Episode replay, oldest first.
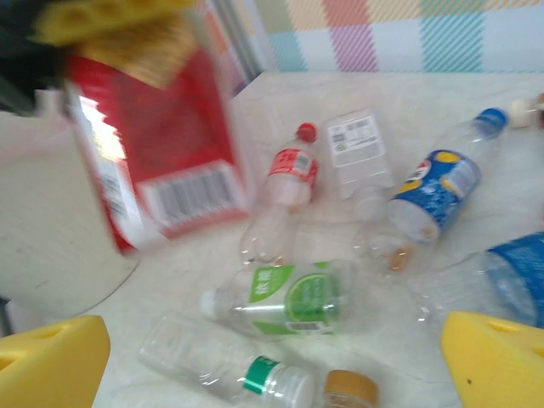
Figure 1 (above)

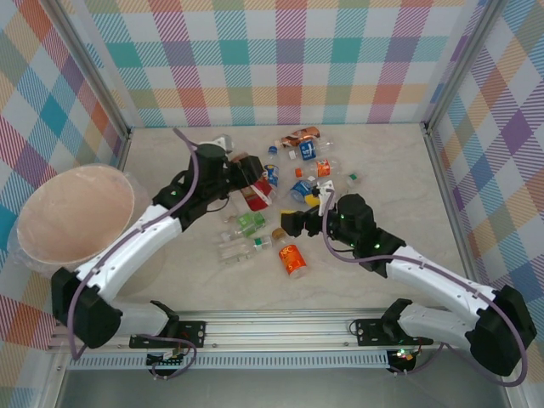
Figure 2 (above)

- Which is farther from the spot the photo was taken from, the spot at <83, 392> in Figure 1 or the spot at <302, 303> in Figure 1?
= spot at <302, 303> in Figure 1
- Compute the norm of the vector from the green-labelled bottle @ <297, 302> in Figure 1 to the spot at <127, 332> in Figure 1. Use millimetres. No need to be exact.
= 246
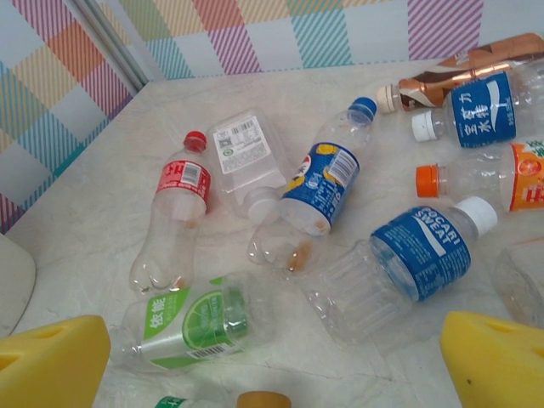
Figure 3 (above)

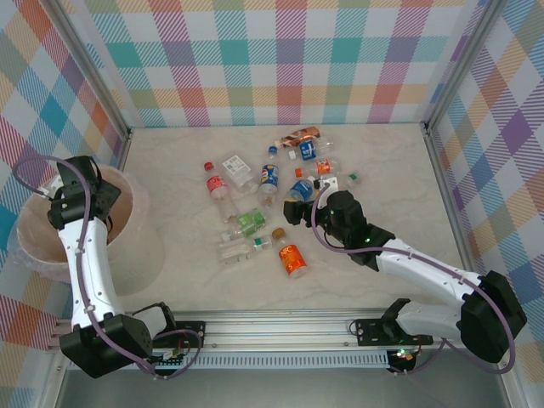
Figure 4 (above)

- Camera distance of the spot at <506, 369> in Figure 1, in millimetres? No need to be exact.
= 69
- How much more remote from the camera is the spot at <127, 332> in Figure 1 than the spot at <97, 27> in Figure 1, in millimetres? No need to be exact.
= 294
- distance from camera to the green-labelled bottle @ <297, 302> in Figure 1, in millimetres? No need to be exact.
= 289
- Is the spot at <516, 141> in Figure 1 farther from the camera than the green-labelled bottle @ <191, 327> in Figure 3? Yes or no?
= Yes.
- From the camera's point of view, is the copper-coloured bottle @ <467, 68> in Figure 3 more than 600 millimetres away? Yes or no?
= No.
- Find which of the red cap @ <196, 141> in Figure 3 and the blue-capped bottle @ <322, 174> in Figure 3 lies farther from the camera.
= red cap
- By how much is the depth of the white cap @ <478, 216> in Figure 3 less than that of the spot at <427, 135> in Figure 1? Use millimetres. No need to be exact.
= 191
